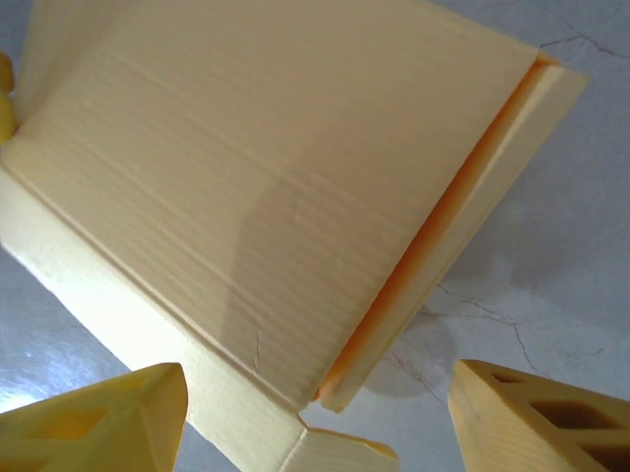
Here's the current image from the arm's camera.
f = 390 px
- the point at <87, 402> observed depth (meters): 0.072
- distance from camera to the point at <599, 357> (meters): 0.115
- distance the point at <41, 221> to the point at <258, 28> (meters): 0.099
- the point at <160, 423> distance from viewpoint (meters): 0.080
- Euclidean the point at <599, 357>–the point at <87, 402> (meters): 0.136
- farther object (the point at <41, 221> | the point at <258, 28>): point at <41, 221>
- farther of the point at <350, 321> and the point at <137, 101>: point at <137, 101>
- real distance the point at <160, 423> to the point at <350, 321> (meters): 0.048
